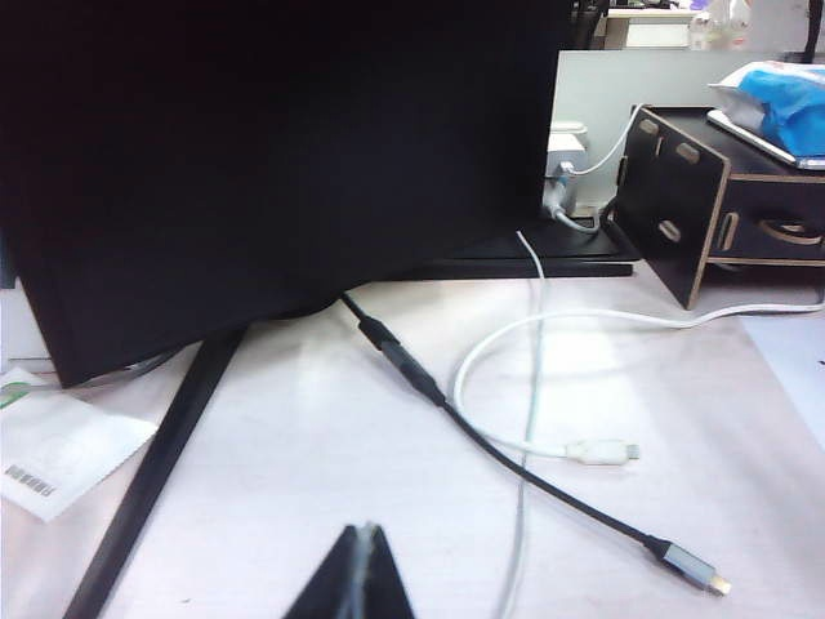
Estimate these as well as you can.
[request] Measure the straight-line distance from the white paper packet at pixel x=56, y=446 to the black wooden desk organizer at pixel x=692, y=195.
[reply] 0.459 m
